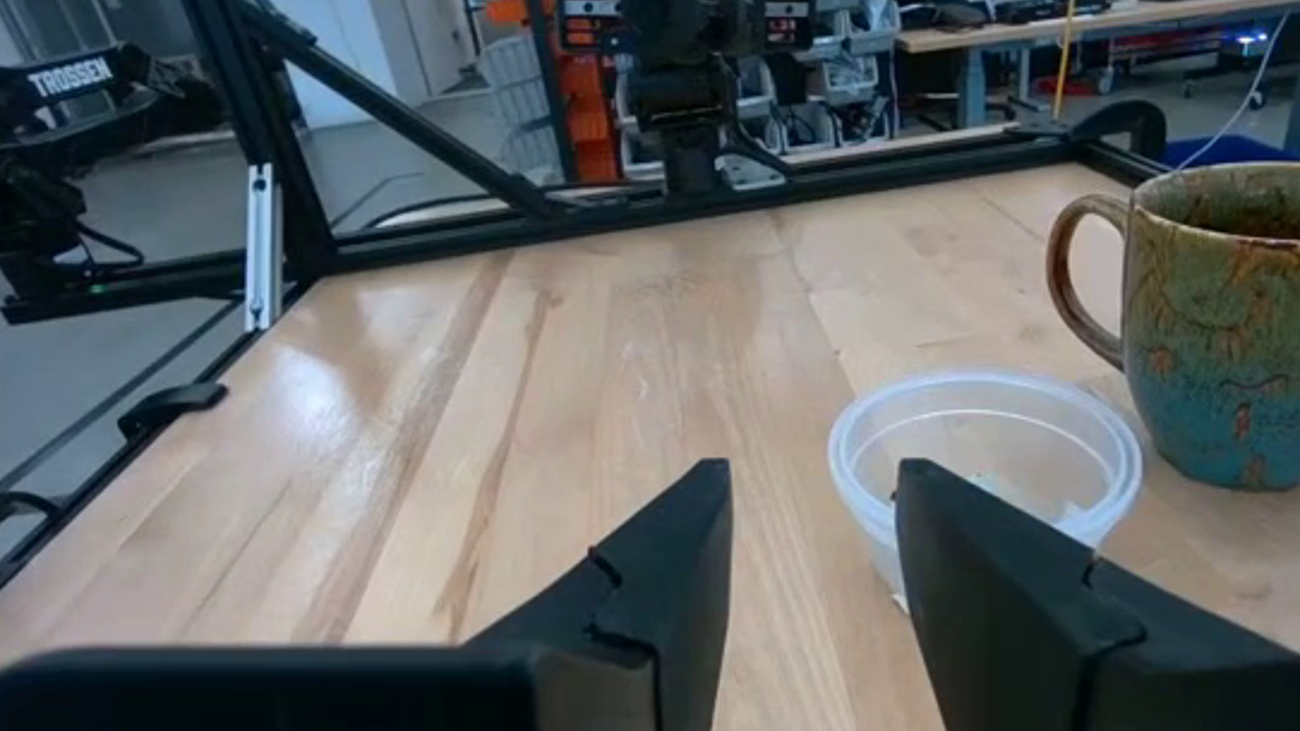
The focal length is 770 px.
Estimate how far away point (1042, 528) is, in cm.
8.2
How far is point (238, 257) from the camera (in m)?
0.77
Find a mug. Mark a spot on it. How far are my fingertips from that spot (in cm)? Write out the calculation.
Where the fingertips would meet: at (815, 490), depth ~ 10.9 cm
Mug: at (1289, 255), depth ~ 24.5 cm
Forward = object depth - fingertip depth = 24.5 - 10.9 = 13.6 cm
Right of the fingertips ~ 16.5 cm
Down from the fingertips ~ -5.2 cm
Distance = sqrt(forward**2 + right**2 + down**2) = sqrt(13.6**2 + 16.5**2 + (-5.2)**2) = 22.0 cm
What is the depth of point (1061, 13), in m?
2.92
